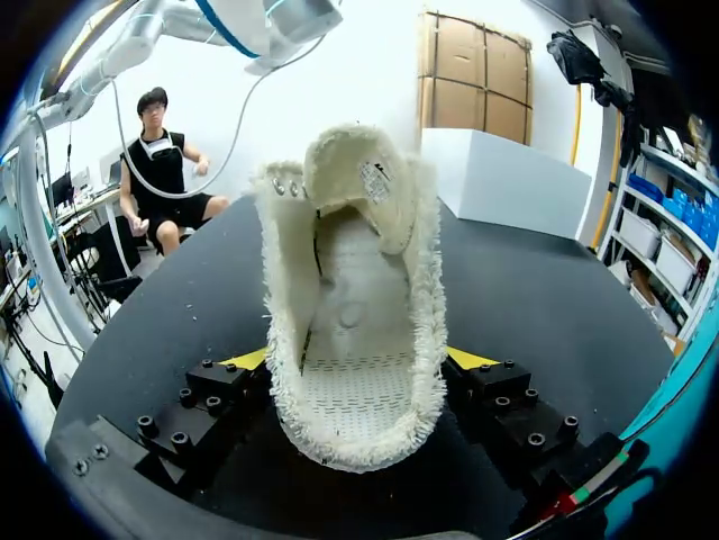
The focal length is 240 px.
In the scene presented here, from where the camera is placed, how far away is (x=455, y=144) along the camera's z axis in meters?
0.338

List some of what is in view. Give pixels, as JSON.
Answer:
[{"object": "shoe", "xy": [354, 304]}]

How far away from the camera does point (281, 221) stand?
115 mm

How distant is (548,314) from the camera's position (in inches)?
6.38

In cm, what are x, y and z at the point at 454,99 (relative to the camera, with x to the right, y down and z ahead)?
(56.6, -99.6, 107.8)

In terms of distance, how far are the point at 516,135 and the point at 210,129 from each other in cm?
214.5

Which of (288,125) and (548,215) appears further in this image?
(288,125)

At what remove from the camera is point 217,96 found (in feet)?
3.772

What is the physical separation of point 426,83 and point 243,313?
150.3 cm

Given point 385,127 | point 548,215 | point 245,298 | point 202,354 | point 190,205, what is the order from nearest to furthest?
point 202,354
point 245,298
point 548,215
point 190,205
point 385,127

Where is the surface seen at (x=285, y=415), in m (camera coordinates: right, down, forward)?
(-0.024, 0.048, 0.063)

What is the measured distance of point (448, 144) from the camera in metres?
0.368

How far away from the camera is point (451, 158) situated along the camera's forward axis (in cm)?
36.3

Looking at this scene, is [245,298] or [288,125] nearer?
[245,298]

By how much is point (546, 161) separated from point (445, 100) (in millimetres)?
1171

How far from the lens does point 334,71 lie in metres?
1.119

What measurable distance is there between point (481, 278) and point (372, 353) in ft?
0.488

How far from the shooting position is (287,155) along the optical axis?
4.649 feet
